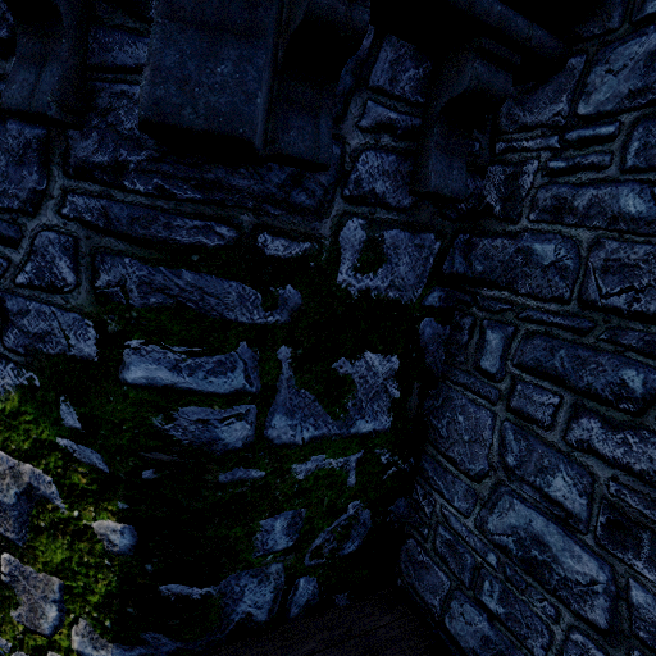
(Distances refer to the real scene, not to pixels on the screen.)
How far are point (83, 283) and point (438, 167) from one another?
2.22m

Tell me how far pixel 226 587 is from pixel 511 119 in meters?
3.73

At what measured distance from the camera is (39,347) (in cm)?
255

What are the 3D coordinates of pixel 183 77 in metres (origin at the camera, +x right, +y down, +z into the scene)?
(-0.58, -1.02, 1.63)

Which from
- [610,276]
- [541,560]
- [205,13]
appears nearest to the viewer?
[205,13]

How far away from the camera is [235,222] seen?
2210 millimetres

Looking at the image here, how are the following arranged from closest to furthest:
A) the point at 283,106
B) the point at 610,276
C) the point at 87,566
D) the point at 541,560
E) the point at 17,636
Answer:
1. the point at 283,106
2. the point at 610,276
3. the point at 541,560
4. the point at 87,566
5. the point at 17,636

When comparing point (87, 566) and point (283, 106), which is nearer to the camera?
point (283, 106)

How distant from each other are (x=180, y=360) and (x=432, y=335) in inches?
71.0

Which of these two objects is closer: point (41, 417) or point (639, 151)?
point (639, 151)

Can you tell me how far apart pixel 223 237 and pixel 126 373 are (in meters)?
0.97

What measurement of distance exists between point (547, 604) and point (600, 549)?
21.2 inches

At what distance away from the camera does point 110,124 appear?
212 cm

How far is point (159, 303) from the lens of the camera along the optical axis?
228 cm

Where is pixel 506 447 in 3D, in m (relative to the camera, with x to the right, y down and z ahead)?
(1.18, 0.78, 2.73)

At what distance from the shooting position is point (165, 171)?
212 cm

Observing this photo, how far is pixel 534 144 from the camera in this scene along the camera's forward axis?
101 inches

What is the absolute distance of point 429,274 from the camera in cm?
293

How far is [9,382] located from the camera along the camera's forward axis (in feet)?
8.79

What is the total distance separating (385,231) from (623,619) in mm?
2442

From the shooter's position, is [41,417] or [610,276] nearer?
[610,276]

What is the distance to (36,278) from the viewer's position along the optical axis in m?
2.46

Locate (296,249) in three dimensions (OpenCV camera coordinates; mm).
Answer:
(-184, -469, 2402)
